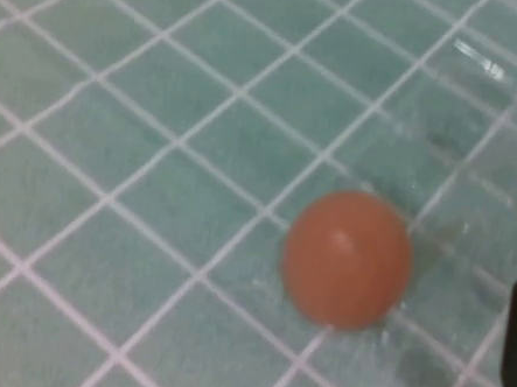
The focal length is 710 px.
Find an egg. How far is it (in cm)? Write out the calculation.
Location: (347, 255)
Endpoints: (346, 191), (346, 329)
Size in the image = 329 - 191 = 138 px
Real size: about 4.7 cm
Distance = focal length * real size / size in the image = 710 * 4.7 / 138 = 24.2 cm
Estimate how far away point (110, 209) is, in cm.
27.1
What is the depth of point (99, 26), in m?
0.324
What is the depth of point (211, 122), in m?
0.303
